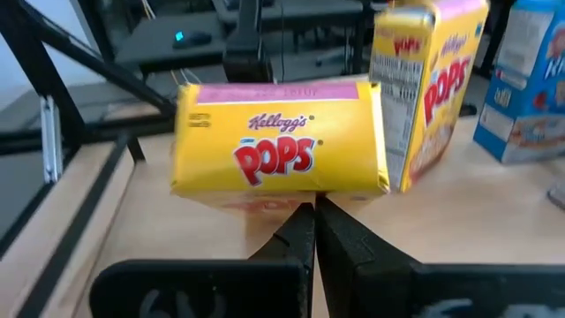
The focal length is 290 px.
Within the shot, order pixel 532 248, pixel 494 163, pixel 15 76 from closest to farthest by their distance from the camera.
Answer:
pixel 532 248 < pixel 494 163 < pixel 15 76

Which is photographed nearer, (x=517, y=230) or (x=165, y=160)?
(x=517, y=230)

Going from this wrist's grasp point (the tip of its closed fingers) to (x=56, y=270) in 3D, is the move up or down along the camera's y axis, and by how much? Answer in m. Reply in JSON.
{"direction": "down", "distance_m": 0.039}

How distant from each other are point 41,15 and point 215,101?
1.897 feet

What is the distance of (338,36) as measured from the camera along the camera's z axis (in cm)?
361.3

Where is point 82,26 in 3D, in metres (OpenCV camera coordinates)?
(-2.137, -1.373, 2.927)

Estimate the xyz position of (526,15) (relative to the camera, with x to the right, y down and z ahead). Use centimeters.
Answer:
(16.8, -10.1, 19.8)

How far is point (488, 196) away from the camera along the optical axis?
21.4 centimetres

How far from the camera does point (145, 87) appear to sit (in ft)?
1.838

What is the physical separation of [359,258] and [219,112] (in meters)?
0.062

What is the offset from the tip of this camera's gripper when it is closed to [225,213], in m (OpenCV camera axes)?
(-0.058, 0.022, 0.106)

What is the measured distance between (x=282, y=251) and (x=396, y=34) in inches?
5.98

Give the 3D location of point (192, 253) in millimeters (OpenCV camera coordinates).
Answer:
(-63, 62, 188)

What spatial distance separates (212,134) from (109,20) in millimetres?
3799

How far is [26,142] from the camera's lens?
1.869 feet

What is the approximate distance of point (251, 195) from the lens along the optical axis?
3.86 inches

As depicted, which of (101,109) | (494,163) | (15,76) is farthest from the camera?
(15,76)

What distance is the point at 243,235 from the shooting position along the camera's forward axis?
0.648 feet

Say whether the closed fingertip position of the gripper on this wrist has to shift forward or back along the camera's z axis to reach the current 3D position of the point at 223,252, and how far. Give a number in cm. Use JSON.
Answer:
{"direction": "forward", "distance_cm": 7.8}

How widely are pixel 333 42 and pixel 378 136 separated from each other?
12.911ft

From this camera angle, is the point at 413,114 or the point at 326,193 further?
the point at 413,114

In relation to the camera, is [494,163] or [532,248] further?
[494,163]

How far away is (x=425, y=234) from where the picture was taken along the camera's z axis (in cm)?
19.0

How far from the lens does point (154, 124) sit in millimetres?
612

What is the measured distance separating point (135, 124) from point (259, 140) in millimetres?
621

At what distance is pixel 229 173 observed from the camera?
0.292 ft

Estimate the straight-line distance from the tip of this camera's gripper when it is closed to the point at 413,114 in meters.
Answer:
0.110
